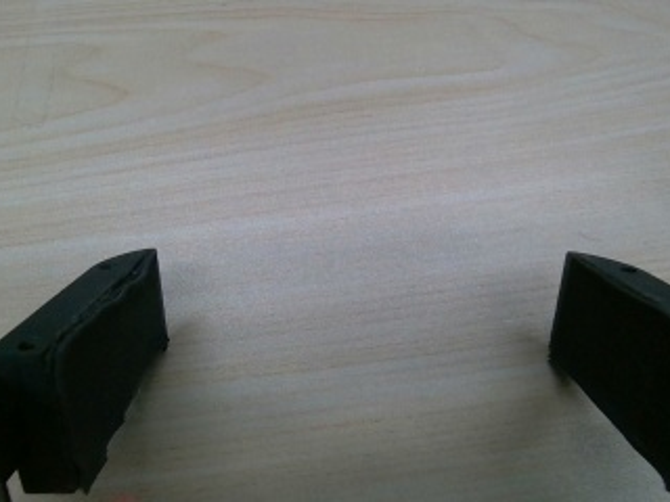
Prompt: distance camera pixel (474, 210)
Answer in a sentence.
Response: I'd estimate 118 mm.

Prompt: How far is pixel (262, 415) from where the picture was taken? Tell me briefly.
Response: Roughly 93 mm.

Prompt: Between pixel (639, 218) and pixel (93, 375), what's the distance? Tell me briefly.
Response: approx 127 mm

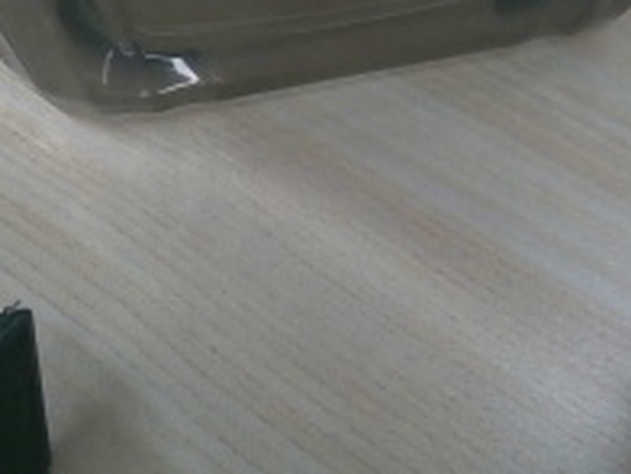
Prompt: distance camera pixel (542, 20)
Answer in a sentence.
Response: I'd estimate 138 mm.

Prompt: How far is pixel (246, 101) from where the picture was taken? Tell me briefly.
Response: Roughly 129 mm.

Prompt: Between pixel (606, 388) and pixel (320, 327), what's the distance? Tell me briefly.
Response: approx 43 mm

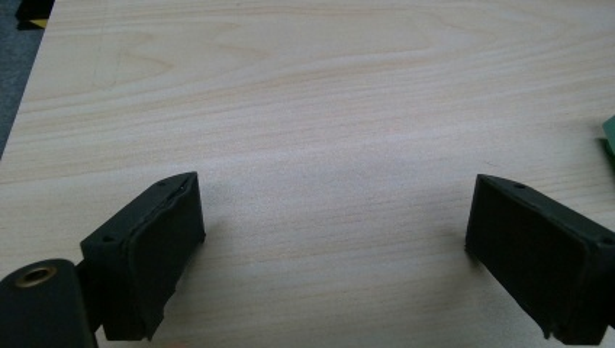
Prompt: distance camera pixel (168, 319)
Answer in a sentence.
Response: I'd estimate 90 mm.

Prompt: How far is pixel (39, 232) from where the picture was taken? Tell me briefly.
Response: Roughly 103 mm.

Prompt: Between pixel (155, 92) and pixel (508, 99), what's the distance? Tell me briefly.
Response: approx 144 mm

